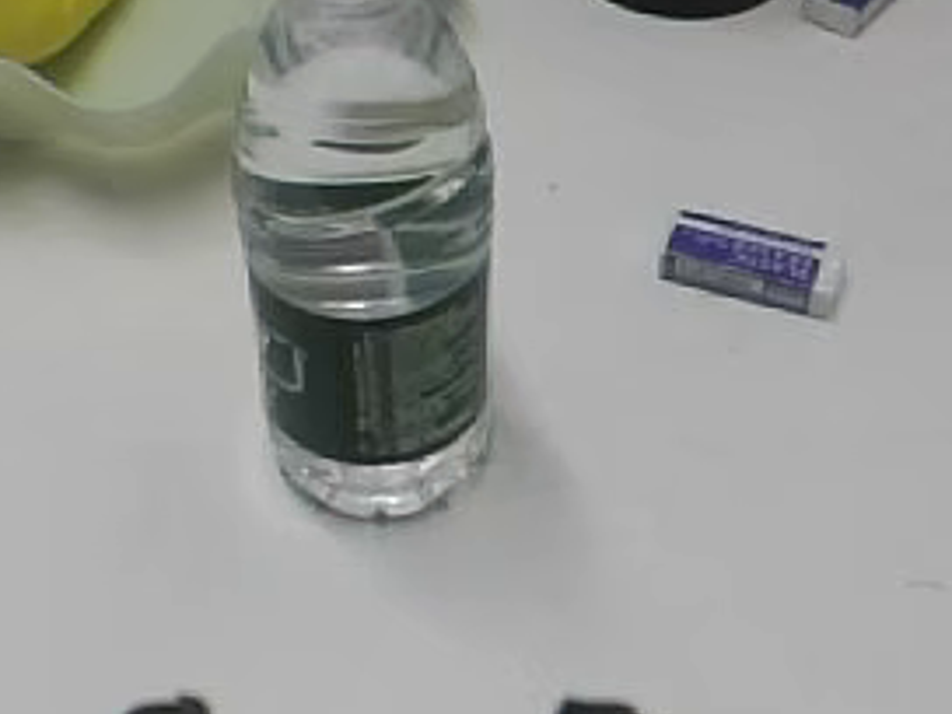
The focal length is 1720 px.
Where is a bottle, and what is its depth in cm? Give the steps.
Pixel: (365, 204)
Endpoints: (232, 182), (495, 182)
Size in the image = 495 − 232 = 263 px
True size ≈ 5.8 cm
Depth = focal length × true size ÷ size in the image = 1720 × 5.8 ÷ 263 = 37.9 cm
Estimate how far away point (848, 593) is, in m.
0.419
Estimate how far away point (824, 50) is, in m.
0.562
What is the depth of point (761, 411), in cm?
46.0
